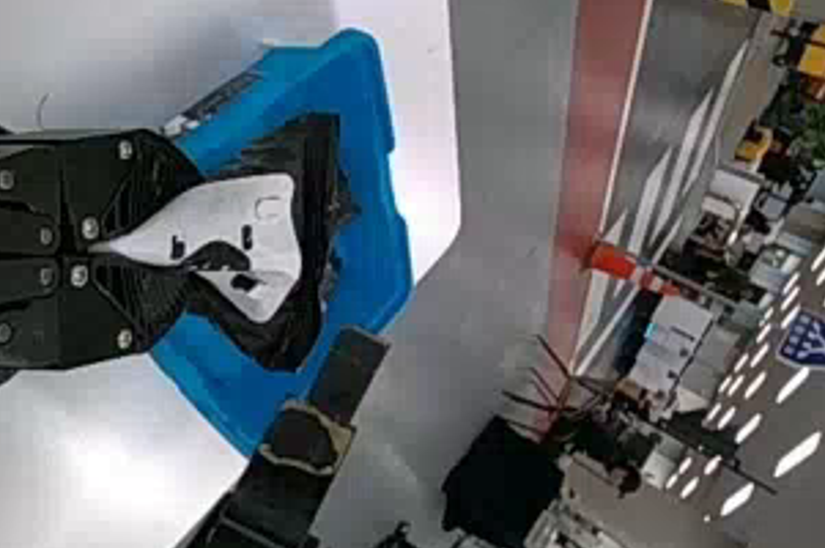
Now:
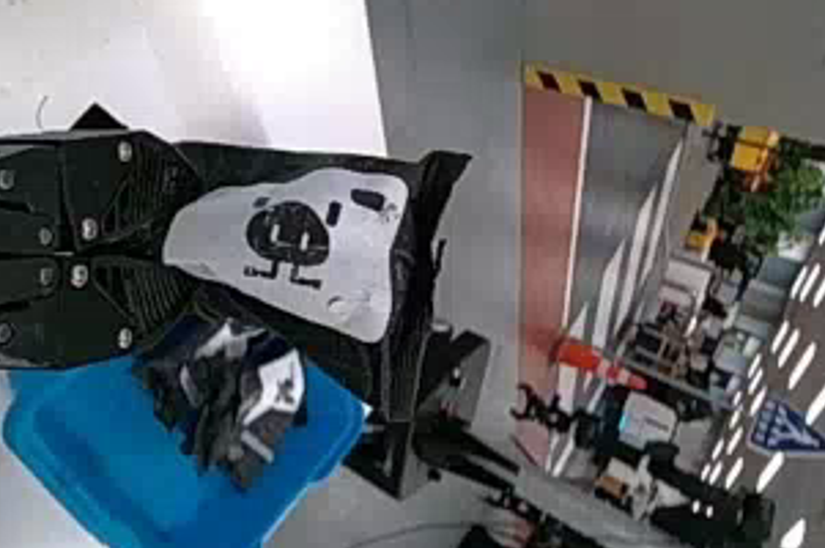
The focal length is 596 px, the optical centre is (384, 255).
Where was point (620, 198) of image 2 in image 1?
[674, 100]
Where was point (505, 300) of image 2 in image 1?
[544, 202]
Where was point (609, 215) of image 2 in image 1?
[660, 117]
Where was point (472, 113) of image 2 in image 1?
out of view
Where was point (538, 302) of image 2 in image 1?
[577, 206]
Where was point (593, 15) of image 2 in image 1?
out of view
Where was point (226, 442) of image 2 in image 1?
hidden
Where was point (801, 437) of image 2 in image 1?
out of view
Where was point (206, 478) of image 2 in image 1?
hidden
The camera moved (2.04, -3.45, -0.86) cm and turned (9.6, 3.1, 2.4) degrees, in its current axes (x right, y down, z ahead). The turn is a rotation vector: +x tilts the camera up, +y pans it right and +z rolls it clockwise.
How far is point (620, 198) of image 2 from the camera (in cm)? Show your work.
In image 1: (674, 100)
Lens distortion: small
Without the rotation = (674, 100) rotated by (-9.6, -3.1, -2.4) degrees = (623, 195)
Disparity in x = 623 - 620 = 3 px, too small to triangulate
Depth by eye ≈ 503.0 cm
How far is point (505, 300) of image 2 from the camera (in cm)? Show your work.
In image 1: (544, 202)
Lens distortion: small
Without the rotation = (544, 202) rotated by (-9.6, -3.1, -2.4) degrees = (509, 296)
Disparity in x = 509 - 505 = 4 px, too small to triangulate
Depth by eye ≈ 351.7 cm
